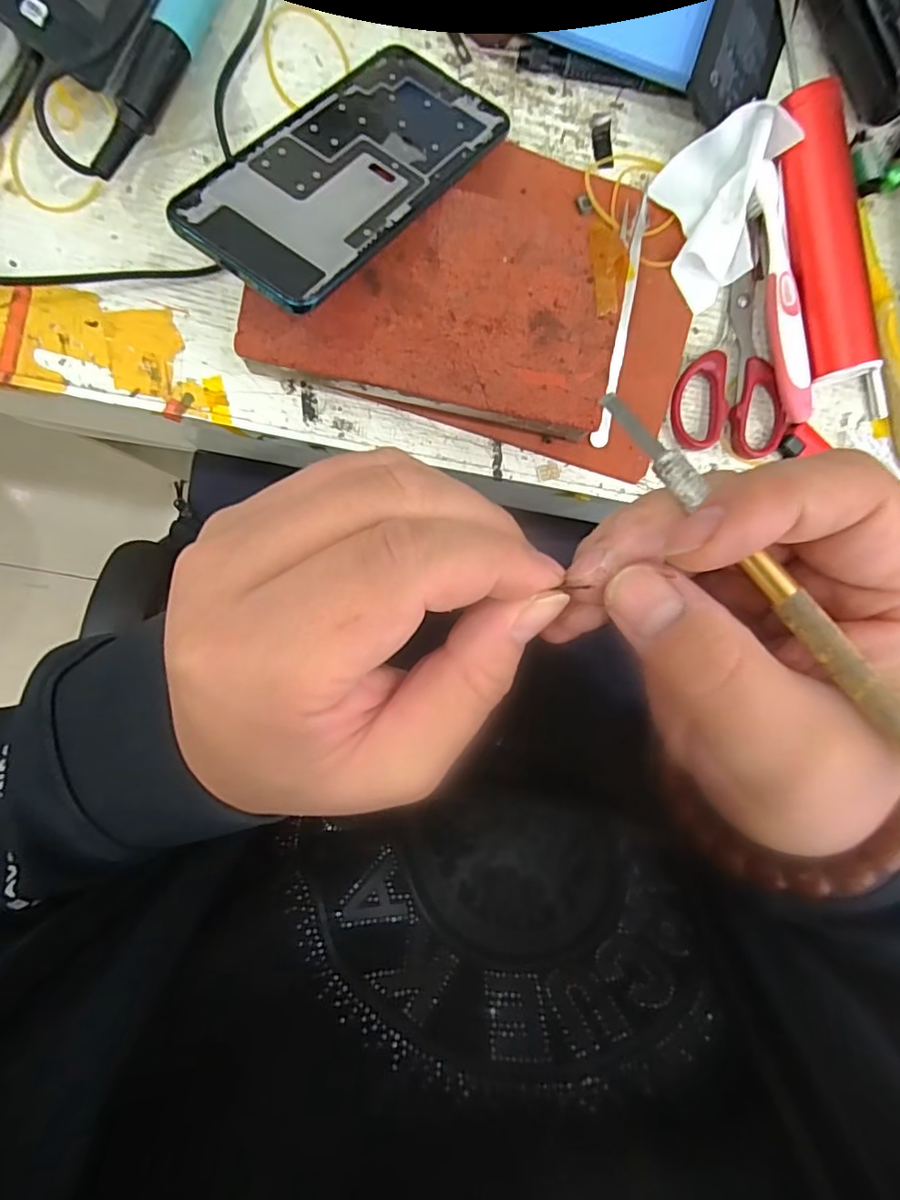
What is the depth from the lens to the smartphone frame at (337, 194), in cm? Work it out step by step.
Edges: (225, 269), (445, 73)
Actual span across the view: about 13.4 cm
Apparent span = sqrt((445 - 225)^2 + (269 - 73)^2) = 295 px
Focal length: about 540 px
Depth = focal length * actual span / apparent span = 540 * 13.4 / 295 = 24.5 cm
